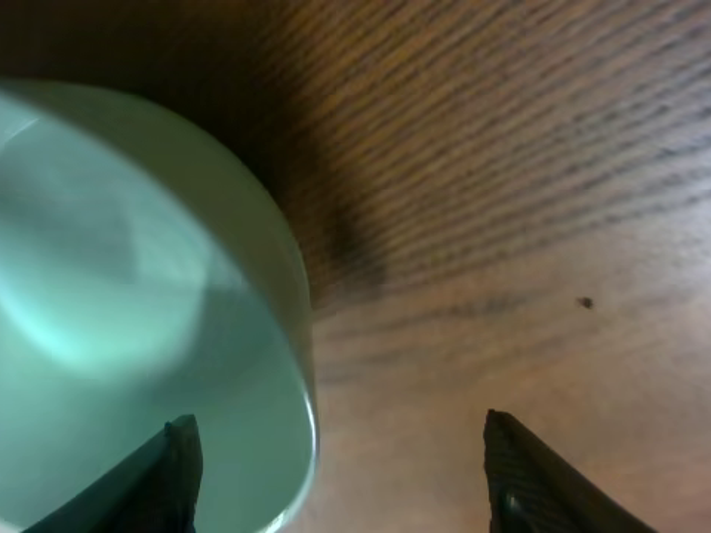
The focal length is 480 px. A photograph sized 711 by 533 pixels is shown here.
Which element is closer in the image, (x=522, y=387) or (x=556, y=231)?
(x=556, y=231)

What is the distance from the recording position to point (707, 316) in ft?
0.386

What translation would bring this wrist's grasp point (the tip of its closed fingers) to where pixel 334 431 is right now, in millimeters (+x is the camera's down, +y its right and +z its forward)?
(19, -2, 60)

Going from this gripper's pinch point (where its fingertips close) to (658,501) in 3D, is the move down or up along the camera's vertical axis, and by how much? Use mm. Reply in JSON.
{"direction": "down", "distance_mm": 38}

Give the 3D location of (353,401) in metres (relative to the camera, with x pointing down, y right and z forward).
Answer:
(0.041, -0.001, 0.146)

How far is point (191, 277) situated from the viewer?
12.0 centimetres

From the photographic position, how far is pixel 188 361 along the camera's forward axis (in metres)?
0.132

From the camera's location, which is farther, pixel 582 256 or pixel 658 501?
pixel 658 501

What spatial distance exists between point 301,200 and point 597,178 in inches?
2.57

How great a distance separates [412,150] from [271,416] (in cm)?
6.9

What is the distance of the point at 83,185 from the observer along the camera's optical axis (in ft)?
0.358

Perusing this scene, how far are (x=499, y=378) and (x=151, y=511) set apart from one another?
0.095 meters

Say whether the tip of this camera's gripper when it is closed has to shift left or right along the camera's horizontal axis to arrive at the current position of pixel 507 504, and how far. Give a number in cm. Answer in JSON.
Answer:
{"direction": "right", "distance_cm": 2.9}

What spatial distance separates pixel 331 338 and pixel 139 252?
55 millimetres

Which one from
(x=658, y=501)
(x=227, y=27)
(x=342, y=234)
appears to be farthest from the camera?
(x=658, y=501)

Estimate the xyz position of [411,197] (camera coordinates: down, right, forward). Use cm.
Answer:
(-1.6, 1.3, 11.1)

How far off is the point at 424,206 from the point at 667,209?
0.051 meters

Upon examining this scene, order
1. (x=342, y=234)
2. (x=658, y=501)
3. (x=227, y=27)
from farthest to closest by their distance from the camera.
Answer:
(x=658, y=501)
(x=342, y=234)
(x=227, y=27)

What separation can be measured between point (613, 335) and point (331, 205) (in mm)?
78

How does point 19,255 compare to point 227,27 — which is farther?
point 19,255

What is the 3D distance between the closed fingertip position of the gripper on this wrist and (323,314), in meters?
0.043

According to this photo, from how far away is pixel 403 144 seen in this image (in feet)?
0.346

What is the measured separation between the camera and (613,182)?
10.4 centimetres

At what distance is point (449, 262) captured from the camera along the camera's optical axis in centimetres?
11.9

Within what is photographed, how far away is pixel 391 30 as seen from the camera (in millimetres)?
94

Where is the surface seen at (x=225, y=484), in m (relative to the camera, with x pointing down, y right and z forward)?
(0.052, -0.031, 0.113)

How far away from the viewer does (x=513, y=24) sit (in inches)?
3.61
